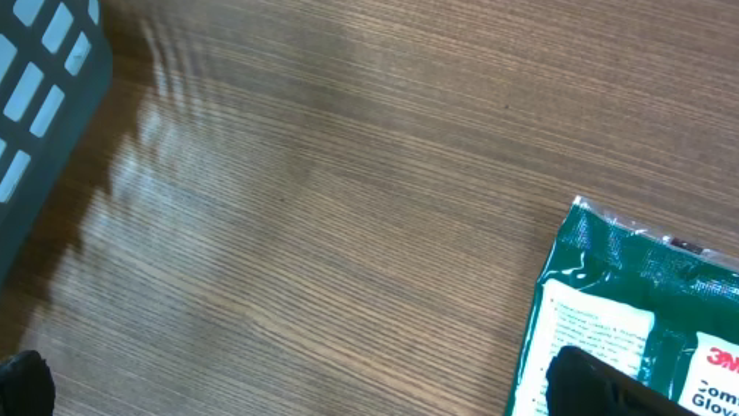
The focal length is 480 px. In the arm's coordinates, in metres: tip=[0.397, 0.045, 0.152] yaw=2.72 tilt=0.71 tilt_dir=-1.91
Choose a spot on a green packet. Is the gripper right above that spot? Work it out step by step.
Green packet: at (649, 301)
Spot straight below the gripper: (320, 349)
Error right in the picture ≈ 0.163 m
Error up in the picture ≈ 0.025 m
Picture right, in the arm's axes = (cos(yaw), sin(yaw)) = (cos(2.72), sin(2.72)) = (-0.912, 0.409)
Picture up, in the arm's axes = (-sin(yaw), cos(yaw)) = (-0.409, -0.912)
Move = error right × picture right + error up × picture up = 0.163 × (-0.912, 0.409) + 0.025 × (-0.409, -0.912) = (-0.159, 0.044) m
New position = tip + move = (0.397, 0.045) + (-0.159, 0.044) = (0.238, 0.089) m
Distance to move = √((-0.159)² + 0.044²) = 0.165 m
Lined up (within 0.02 m)? 0.165 ≥ 0.02, so no
